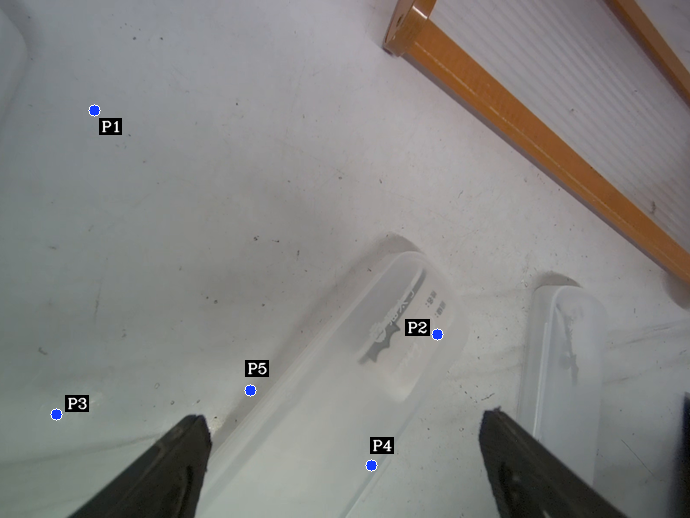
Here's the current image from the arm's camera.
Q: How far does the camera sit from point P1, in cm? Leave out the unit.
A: 12
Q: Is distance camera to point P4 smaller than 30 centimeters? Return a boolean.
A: true
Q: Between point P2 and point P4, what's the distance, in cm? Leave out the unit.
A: 9
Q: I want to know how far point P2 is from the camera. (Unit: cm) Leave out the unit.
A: 20
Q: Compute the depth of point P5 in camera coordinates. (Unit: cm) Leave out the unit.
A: 15
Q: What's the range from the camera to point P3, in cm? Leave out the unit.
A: 12
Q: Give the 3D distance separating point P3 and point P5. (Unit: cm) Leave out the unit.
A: 8
